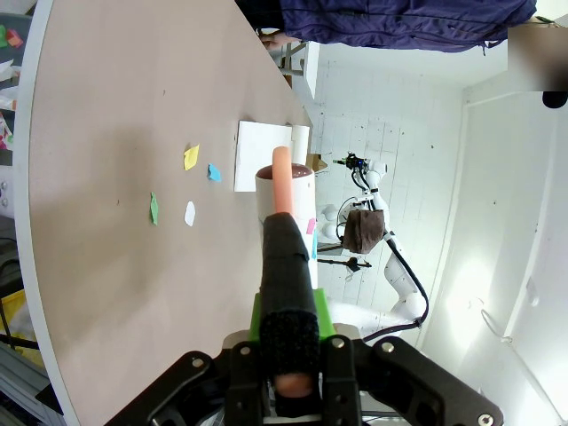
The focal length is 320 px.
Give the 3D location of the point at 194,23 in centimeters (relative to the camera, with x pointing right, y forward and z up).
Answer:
(-8.7, 24.2, 18.8)

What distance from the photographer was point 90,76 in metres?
0.14

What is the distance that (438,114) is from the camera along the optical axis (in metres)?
3.75

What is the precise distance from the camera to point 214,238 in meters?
0.40

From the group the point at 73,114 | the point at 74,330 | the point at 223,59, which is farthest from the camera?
the point at 223,59

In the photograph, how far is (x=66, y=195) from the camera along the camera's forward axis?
142 mm

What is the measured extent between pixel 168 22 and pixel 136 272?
7.71 inches

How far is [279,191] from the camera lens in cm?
19.1

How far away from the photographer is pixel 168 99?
0.23m

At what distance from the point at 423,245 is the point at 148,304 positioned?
4.32 m

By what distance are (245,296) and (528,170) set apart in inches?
111.70

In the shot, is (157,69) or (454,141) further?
(454,141)

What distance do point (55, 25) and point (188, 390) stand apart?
0.17 m

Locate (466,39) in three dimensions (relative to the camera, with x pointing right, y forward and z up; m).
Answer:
(0.407, 0.569, 0.439)

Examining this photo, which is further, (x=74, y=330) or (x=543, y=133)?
(x=543, y=133)

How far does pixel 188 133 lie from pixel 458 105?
14.521 ft

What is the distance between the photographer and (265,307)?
10.8 cm

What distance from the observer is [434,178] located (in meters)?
3.92

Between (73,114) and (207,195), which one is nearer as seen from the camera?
(73,114)

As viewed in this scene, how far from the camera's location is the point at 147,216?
235 millimetres

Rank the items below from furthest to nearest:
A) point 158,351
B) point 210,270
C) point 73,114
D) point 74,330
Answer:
point 210,270 > point 158,351 > point 74,330 > point 73,114

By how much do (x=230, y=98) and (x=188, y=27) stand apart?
14.4 centimetres

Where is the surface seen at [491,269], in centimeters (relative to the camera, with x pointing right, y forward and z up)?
(202.4, 277.6, -40.1)
